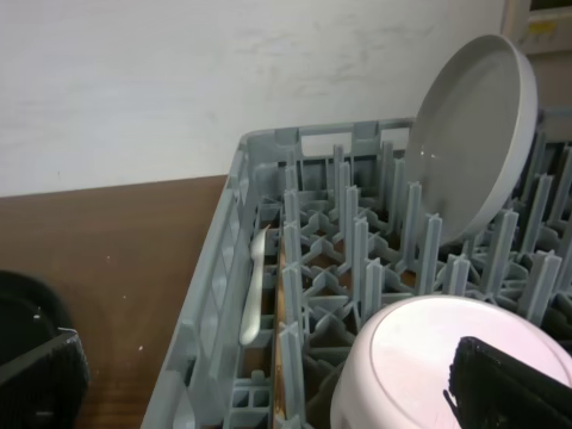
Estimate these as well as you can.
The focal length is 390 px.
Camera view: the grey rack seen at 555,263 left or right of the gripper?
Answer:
right
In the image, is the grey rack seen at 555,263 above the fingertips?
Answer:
yes
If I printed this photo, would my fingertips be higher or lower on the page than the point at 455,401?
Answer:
higher
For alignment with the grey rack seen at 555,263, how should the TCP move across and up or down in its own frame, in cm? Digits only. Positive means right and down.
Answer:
(17.4, 5.4)
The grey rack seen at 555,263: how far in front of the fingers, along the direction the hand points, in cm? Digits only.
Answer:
12.8
